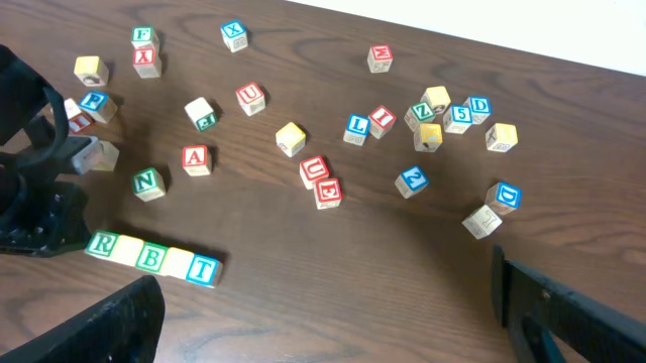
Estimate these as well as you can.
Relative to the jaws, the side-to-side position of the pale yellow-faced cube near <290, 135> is forty-three millimetres to the left.
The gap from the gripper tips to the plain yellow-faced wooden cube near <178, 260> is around three hundred twenty-eight millimetres.
